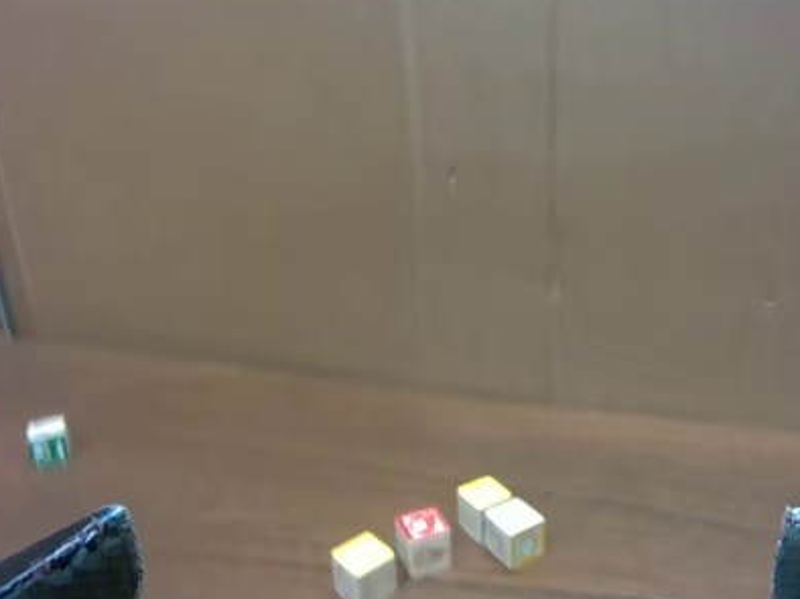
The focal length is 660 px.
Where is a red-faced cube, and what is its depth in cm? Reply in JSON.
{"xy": [421, 526], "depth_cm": 44.2}
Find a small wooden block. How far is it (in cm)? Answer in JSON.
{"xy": [362, 557], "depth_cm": 41.4}
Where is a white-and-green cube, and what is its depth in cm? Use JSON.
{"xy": [45, 433], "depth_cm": 58.8}
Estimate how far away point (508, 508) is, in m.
0.458
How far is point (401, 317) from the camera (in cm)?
71.8
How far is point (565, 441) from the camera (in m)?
0.600
